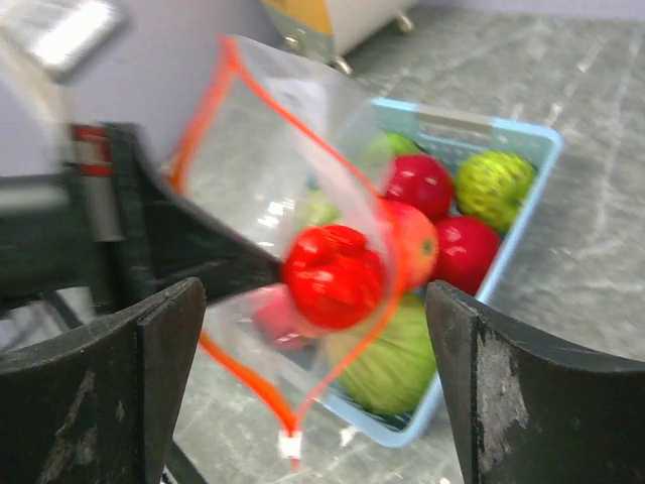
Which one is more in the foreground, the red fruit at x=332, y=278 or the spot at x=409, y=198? the red fruit at x=332, y=278
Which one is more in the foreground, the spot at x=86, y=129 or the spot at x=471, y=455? the spot at x=471, y=455
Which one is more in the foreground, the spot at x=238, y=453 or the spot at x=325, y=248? the spot at x=325, y=248
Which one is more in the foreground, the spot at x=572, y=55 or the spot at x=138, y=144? the spot at x=138, y=144
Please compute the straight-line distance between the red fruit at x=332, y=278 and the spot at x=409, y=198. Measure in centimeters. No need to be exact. 17 cm
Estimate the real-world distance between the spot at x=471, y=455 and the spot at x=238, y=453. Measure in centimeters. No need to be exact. 33 cm
